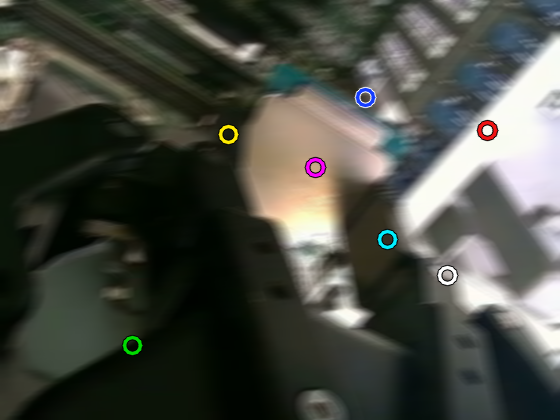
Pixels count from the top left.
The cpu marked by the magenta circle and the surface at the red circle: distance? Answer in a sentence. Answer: They're about 8.8 cm apart.
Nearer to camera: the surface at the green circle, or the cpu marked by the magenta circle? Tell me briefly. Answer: The surface at the green circle.
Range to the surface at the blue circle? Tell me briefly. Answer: Approximately 29.0 cm.
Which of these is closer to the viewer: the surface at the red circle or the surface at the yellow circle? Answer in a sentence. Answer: The surface at the yellow circle is closer.
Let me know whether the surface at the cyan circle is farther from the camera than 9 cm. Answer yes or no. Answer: yes
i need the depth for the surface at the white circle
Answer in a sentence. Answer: It's roughly 11.9 cm from the lens.
